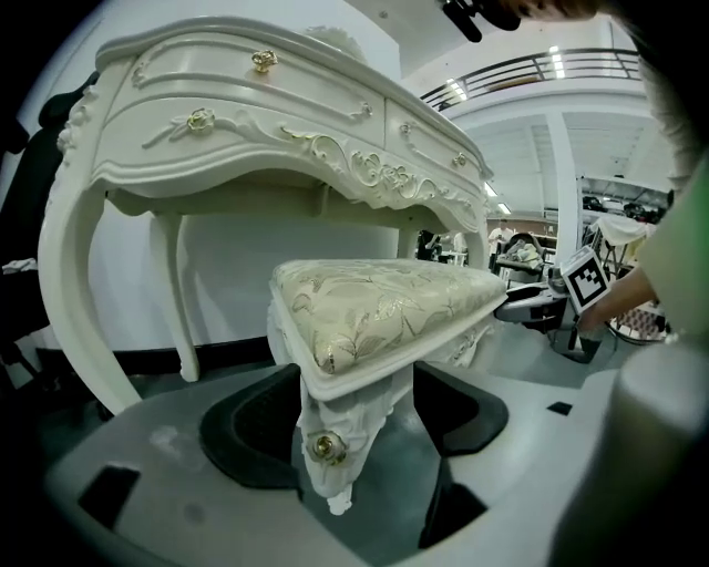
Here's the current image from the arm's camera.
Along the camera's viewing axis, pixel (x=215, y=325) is 0.47 m out.
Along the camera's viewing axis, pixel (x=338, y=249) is 0.68 m out.
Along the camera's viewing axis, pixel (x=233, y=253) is 0.47 m out.
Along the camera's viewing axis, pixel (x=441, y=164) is 0.29 m out.
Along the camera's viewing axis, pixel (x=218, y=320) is 0.48 m out.
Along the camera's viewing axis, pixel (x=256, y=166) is 0.15 m out.
